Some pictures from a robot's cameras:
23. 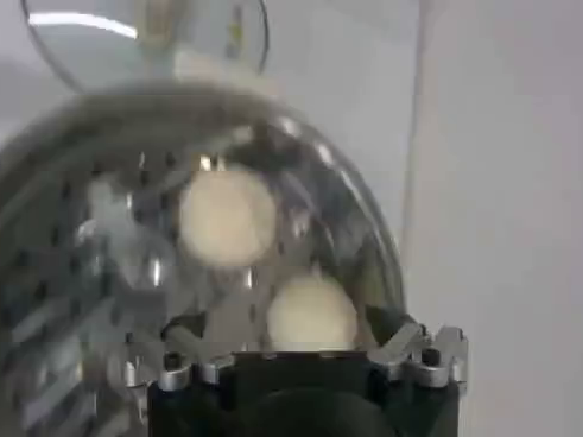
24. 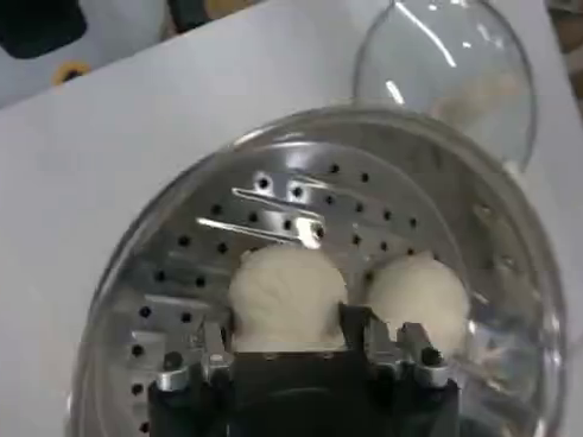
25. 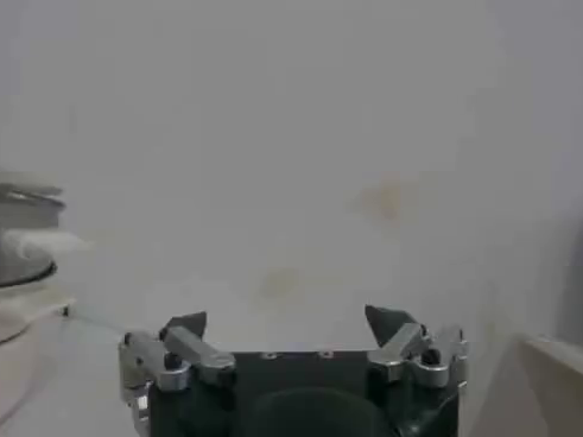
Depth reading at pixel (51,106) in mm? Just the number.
676
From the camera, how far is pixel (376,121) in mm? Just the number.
661
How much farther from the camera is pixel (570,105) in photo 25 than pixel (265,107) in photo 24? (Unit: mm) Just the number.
232
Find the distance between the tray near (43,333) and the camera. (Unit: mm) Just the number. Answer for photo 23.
243
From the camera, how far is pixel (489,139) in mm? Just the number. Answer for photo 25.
657
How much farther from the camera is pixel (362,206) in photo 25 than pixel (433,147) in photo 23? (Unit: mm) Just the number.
87
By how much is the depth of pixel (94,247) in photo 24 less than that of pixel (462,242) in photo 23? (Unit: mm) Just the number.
145
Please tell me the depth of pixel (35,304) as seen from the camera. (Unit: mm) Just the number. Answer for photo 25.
344
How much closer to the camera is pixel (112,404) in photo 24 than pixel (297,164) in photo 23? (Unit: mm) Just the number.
77
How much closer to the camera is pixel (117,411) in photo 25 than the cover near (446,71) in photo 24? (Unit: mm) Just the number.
78
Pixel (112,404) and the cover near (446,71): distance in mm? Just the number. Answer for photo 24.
515
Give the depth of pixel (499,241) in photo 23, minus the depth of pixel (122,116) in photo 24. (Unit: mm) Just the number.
87
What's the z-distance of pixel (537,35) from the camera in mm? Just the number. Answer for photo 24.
549
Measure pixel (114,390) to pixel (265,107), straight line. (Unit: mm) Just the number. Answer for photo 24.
309
